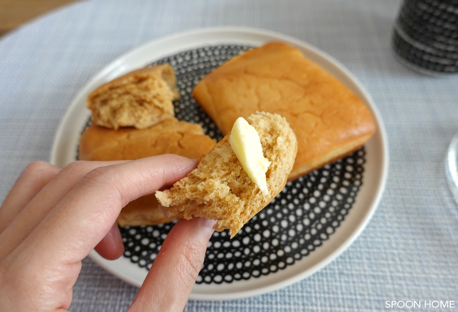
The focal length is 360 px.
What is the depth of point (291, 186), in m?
0.21
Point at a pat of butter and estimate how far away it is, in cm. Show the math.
Location: (250, 153)
Edges: (237, 119), (265, 195)
Span in pixels = sqrt((265 - 237)^2 + (195 - 119)^2) = 81 px
Actual span ≈ 3.3 cm
Distance from the camera = focal length * actual span / span in pixels = 360 * 3.3 / 81 = 14.7 cm
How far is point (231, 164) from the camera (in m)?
0.15
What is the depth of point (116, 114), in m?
0.21
